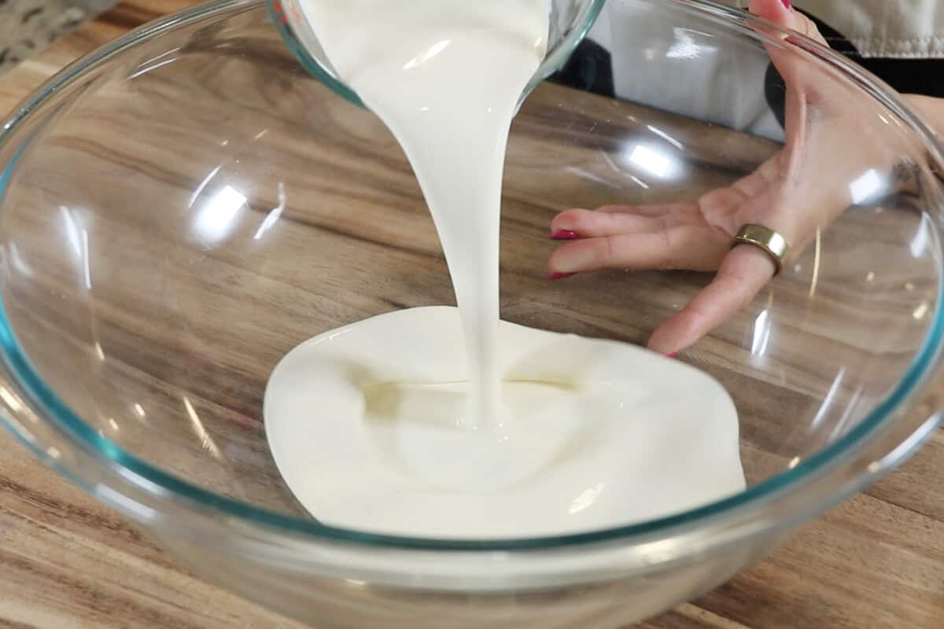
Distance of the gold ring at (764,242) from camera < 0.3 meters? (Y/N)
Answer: N
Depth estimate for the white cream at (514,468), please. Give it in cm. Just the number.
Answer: 53.0
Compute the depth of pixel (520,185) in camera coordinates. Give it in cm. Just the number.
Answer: 62.8
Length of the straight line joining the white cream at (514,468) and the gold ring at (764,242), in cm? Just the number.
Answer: 13.0
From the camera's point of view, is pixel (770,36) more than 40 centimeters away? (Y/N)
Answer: Y
